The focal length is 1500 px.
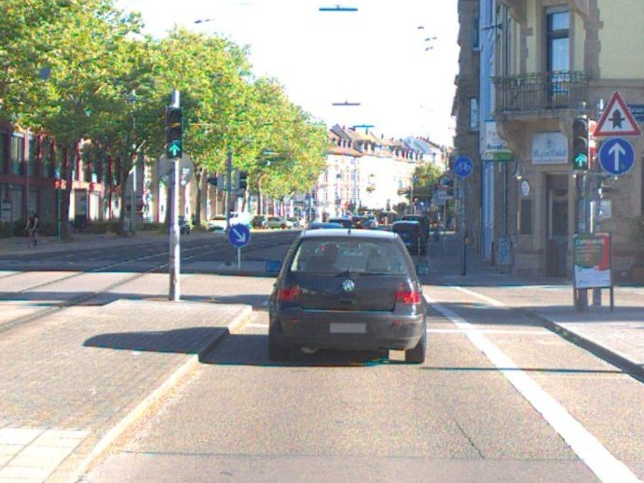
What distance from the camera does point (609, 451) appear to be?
399 inches

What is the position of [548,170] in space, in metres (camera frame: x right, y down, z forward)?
(6.21, -1.87, 40.92)

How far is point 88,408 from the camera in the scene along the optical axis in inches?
453

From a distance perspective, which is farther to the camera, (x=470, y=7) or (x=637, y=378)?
(x=470, y=7)

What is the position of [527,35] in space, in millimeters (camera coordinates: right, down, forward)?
(5695, -5435, 41342)

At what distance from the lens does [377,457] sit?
392 inches

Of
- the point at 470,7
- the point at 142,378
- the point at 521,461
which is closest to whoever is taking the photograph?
the point at 521,461

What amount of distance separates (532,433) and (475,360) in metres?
5.97

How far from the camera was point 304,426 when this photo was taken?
37.5 feet

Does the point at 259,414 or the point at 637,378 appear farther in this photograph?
the point at 637,378

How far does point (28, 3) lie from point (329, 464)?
49.4m

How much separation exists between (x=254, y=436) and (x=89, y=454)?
1.59 metres

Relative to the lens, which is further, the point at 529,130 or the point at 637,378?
the point at 529,130

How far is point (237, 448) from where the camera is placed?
33.9 feet

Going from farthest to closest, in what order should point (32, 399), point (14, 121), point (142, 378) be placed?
point (14, 121) → point (142, 378) → point (32, 399)

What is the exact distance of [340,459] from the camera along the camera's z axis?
997 cm

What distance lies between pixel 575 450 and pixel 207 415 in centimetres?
309

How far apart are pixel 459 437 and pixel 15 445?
312 cm

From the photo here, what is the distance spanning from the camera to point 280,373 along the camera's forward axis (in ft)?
50.7

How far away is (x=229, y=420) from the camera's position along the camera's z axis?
11604mm

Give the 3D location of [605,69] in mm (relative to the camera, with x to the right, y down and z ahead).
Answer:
(7540, -4358, 39600)

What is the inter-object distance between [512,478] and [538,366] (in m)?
7.23

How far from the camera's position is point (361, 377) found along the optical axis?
15.1 meters
